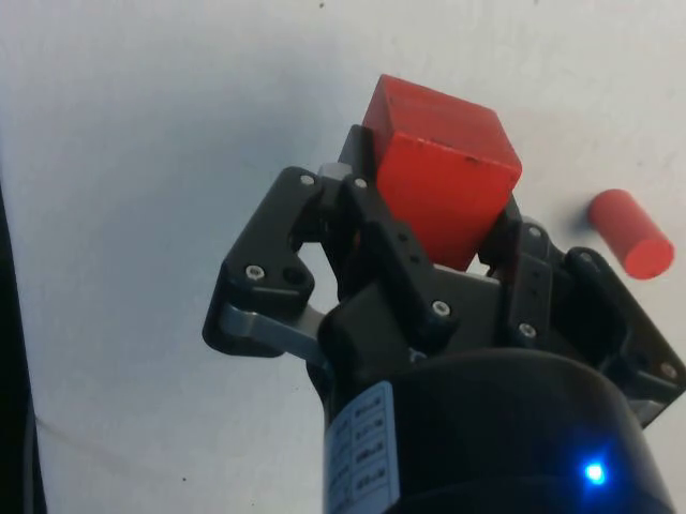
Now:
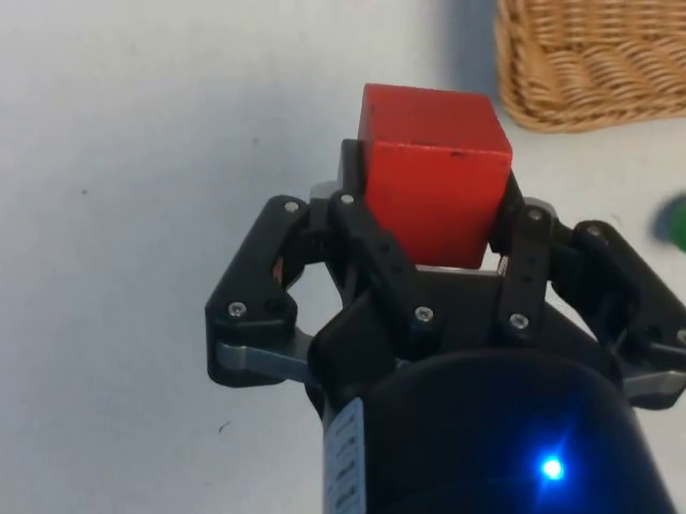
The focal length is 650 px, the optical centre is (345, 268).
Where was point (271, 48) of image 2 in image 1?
out of view
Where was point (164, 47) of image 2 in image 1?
out of view
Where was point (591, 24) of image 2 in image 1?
out of view
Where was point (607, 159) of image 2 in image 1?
out of view
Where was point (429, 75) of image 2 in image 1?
out of view
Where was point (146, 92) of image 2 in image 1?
out of view
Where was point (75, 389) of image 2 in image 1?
[207, 241]
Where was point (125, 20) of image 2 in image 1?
out of view
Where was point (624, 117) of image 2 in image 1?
out of view
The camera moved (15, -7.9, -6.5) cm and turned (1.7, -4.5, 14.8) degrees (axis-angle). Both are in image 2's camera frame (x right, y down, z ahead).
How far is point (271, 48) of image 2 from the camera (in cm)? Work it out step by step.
In image 1: out of view, so can't triangulate
Estimated depth ≈ 38.3 cm
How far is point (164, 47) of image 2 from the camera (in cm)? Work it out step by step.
In image 1: out of view, so can't triangulate
Estimated depth ≈ 37.8 cm
